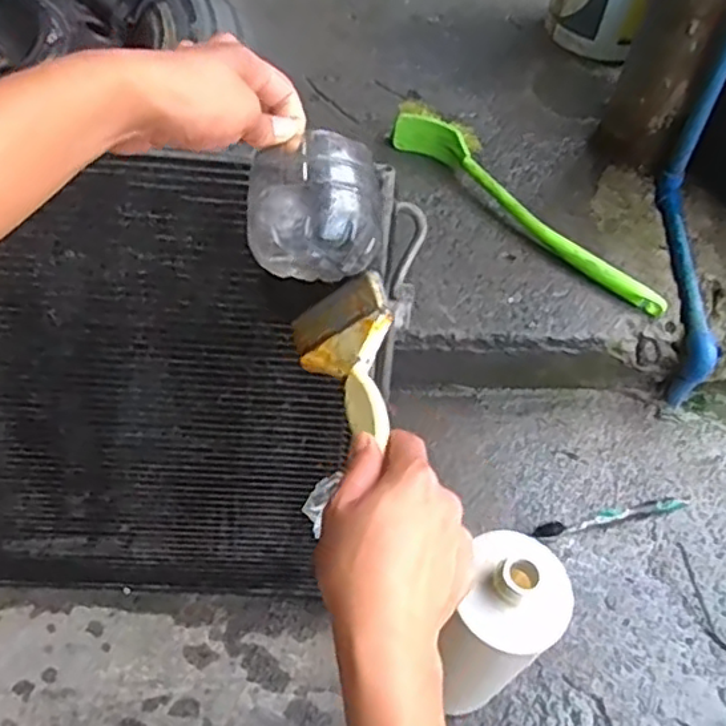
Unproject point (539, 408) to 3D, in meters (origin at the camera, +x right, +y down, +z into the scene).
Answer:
(0.194, 0.051, 0.820)

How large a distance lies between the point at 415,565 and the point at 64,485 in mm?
354

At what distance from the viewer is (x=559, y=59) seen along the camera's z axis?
1.113 meters

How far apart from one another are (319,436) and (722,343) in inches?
19.02

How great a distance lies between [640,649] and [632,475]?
0.181 m

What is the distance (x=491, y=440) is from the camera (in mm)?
783

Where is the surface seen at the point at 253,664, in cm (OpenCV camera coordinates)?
(-9.2, 25.1, 62.0)

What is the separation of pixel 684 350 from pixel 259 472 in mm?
471

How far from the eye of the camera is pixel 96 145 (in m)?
0.312

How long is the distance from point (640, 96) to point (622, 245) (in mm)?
181

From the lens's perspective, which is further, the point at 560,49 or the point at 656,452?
the point at 560,49

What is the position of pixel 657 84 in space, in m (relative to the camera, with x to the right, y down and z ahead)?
(0.336, -0.318, 0.849)

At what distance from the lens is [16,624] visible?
0.621 m

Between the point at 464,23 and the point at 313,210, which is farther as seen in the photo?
the point at 464,23

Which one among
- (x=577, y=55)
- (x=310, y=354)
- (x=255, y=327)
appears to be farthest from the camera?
(x=577, y=55)

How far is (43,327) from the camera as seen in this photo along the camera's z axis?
20.57 inches

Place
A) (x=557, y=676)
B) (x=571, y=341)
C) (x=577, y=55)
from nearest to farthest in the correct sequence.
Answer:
(x=557, y=676) → (x=571, y=341) → (x=577, y=55)

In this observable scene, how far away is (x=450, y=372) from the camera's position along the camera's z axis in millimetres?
797

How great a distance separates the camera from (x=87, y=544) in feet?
2.035

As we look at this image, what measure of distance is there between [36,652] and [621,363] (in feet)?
2.036

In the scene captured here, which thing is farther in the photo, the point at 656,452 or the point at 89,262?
the point at 656,452

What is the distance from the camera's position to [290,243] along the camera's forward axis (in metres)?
0.422

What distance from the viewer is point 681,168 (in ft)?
2.921
